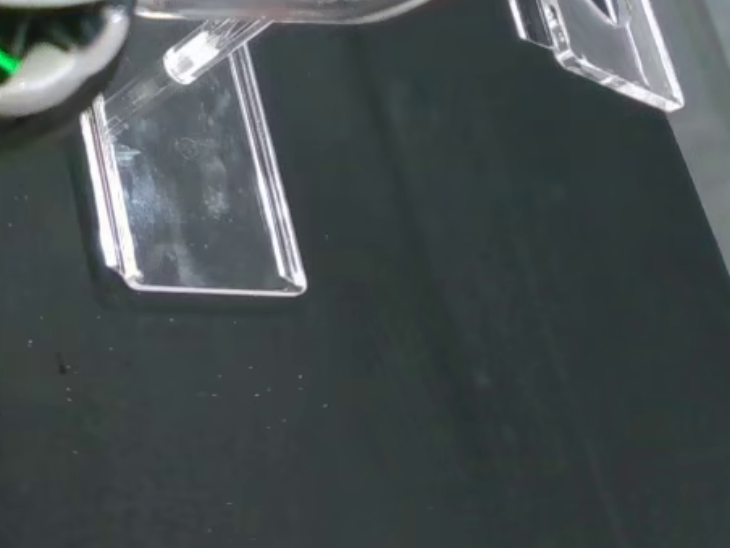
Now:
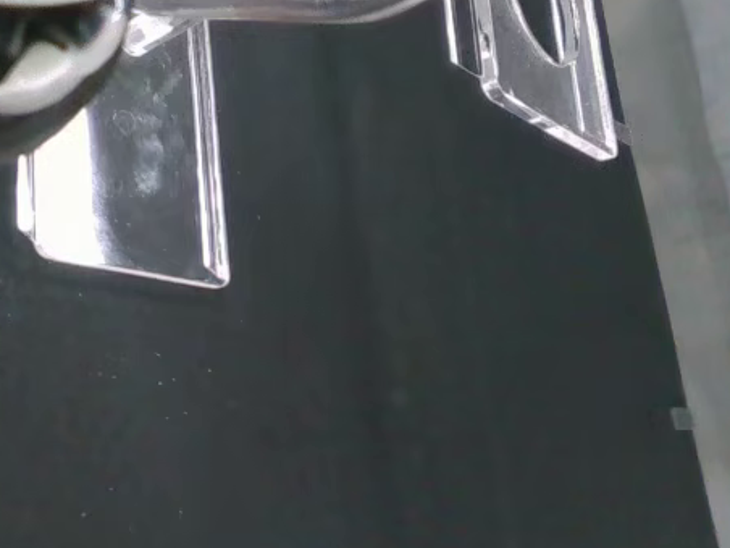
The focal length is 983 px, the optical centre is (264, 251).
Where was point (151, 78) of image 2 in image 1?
[203, 103]
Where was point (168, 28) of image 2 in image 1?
[213, 53]
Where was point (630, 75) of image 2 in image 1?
hidden
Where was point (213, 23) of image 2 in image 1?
[249, 40]
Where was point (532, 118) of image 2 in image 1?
[603, 79]
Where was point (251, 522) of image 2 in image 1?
[364, 518]
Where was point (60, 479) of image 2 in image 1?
[183, 499]
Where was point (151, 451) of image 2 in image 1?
[260, 462]
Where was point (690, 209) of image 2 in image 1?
[725, 153]
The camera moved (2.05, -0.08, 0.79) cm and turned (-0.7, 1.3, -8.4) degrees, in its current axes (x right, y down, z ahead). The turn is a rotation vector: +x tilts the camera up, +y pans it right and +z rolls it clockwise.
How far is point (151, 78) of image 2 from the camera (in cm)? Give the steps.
Same point in image 1: (203, 103)
Lens distortion: small
Without the rotation = (203, 103) rotated by (0.7, -1.3, 8.4) degrees = (204, 82)
Parallax in x = 204 - 151 = 53 px
Pixels from centre = 204 - 264 = -60 px
Depth = (focal length * move right - pixels from centre * move ahead) / parallax = (983 * 2.05 - (-60) * 0.79) / 53 = (2015.15 - (-47.4)) / 53 = 2062.55 / 53 = 38.9 cm
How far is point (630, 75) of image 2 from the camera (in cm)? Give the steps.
Same point in image 1: hidden, so can't triangulate
Estimated depth ~ 95.0 cm
